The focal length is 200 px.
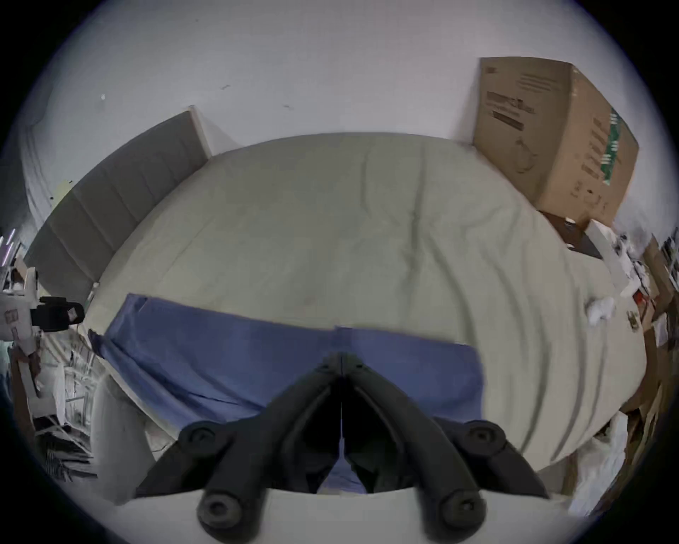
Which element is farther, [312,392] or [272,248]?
[272,248]

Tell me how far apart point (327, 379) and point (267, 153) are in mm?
912

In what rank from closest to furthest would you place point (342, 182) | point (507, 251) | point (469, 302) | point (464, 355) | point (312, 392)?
point (312, 392) < point (464, 355) < point (469, 302) < point (507, 251) < point (342, 182)

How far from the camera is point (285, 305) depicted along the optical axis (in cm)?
27.1

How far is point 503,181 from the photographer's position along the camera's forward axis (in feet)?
1.59

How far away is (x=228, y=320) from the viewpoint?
0.26m

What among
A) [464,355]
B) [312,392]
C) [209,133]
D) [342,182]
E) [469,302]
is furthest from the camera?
[209,133]

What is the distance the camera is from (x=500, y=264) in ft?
0.92

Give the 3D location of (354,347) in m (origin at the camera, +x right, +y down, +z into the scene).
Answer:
(0.018, 0.087, 0.224)

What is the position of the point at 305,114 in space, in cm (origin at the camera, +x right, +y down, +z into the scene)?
(-17.0, -78.6, 79.3)

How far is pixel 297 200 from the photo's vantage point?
438 millimetres

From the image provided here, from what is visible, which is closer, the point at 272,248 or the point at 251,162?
the point at 272,248

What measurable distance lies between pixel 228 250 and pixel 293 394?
0.36m

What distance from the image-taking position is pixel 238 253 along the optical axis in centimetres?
34.7

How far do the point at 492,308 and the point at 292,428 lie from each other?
297 millimetres

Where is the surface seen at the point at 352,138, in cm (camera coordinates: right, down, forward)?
(5.6, -57.7, 74.5)

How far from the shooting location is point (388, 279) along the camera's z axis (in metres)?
0.28

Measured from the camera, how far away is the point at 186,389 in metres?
0.19

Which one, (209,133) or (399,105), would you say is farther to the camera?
(209,133)

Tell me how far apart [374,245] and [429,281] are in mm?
107

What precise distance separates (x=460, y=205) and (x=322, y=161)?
435 millimetres

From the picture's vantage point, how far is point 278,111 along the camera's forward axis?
781 mm

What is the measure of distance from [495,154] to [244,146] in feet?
4.18
